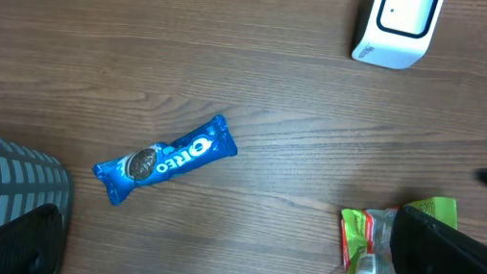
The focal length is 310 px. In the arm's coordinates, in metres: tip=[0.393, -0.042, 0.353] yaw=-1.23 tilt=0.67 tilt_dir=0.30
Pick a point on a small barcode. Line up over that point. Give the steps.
Small barcode: at (365, 268)
Spot straight below the gripper: (213, 190)
Gap right in the picture ≈ 0.199 m
Gap up in the picture ≈ -0.098 m
Picture right, in the arm's axes = (cos(yaw), sin(yaw)) = (cos(-1.23), sin(-1.23)) = (0.334, -0.942)
Picture up, in the arm's axes = (-sin(yaw), cos(yaw)) = (0.942, 0.334)
Move = gap right × picture right + gap up × picture up = 0.199 × (0.334, -0.942) + (-0.098) × (0.942, 0.334) = (-0.026, -0.220) m
Target = tip + move = (0.393, -0.042) + (-0.026, -0.220) = (0.367, -0.262) m
Length of the move = √((-0.026)² + (-0.220)²) = 0.222 m
Lined up already (within 0.02 m)? 0.222 ≥ 0.02, so no
